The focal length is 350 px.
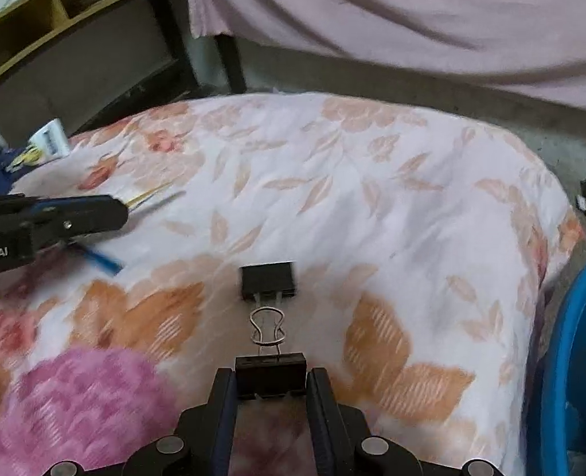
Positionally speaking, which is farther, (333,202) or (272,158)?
(272,158)

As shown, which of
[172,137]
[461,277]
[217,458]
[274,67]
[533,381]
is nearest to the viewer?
[217,458]

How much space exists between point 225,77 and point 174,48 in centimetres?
27.5

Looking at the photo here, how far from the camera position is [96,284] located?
6.53 inches

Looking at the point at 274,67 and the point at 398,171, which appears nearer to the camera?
the point at 398,171

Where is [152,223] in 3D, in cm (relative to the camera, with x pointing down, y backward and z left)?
(-1.1, -20.5, 8.6)

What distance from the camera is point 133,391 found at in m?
0.121

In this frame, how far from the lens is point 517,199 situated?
0.563ft

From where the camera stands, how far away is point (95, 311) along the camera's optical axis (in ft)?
0.499

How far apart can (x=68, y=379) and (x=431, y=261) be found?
174 mm

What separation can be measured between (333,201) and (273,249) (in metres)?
0.044

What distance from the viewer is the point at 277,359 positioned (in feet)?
0.375

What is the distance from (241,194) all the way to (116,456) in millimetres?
160

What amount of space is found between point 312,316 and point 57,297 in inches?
5.43

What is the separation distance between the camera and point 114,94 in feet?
3.887

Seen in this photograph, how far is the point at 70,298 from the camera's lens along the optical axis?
0.159m

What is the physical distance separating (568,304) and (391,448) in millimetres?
172

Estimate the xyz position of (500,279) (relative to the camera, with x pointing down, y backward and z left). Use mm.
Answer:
(15, -139, -94)

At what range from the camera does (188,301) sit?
0.157m

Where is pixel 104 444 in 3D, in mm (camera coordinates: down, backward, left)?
(79, -106, 74)

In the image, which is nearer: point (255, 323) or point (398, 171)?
point (255, 323)

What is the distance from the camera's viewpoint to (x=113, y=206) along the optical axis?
0.584 feet

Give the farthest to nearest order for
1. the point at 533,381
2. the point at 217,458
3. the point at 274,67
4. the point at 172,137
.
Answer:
the point at 274,67
the point at 172,137
the point at 533,381
the point at 217,458
